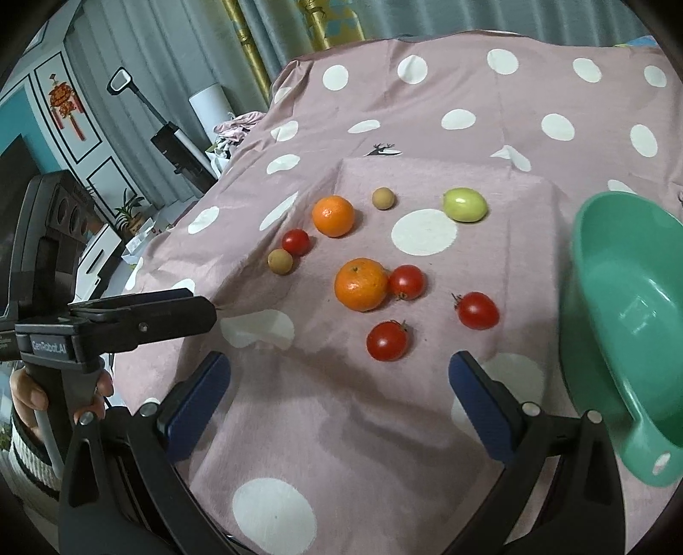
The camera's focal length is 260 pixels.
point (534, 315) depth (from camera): 140 millimeters
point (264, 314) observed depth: 247 millimeters
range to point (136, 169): 1613 millimeters
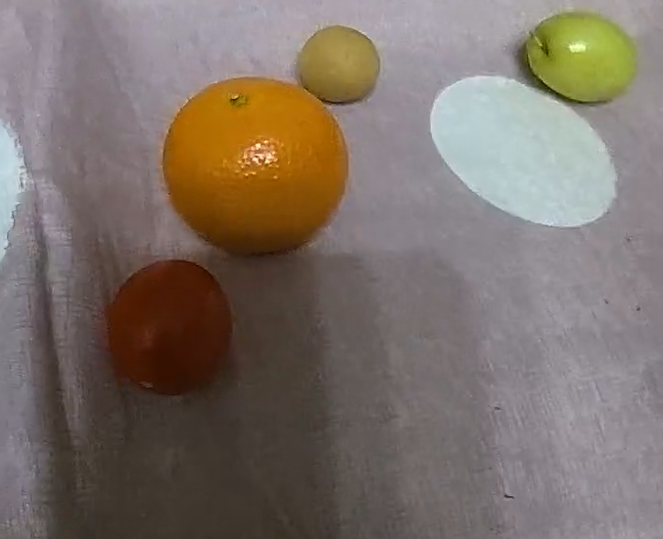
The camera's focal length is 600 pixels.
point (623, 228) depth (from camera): 184 millimeters
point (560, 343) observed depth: 156 millimeters
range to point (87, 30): 180 millimeters
